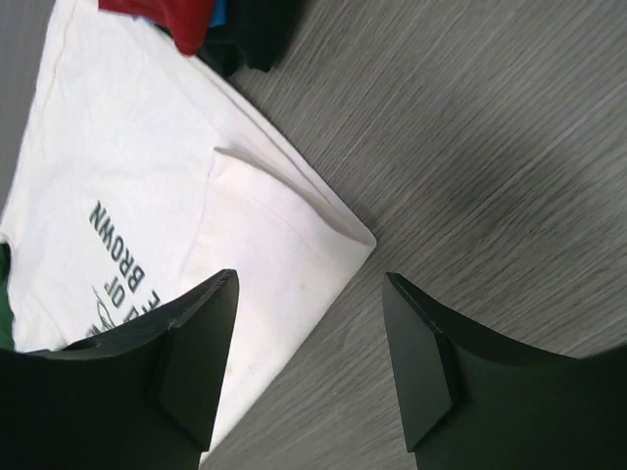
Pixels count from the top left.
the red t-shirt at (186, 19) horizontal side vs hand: left
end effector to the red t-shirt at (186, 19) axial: 10 cm
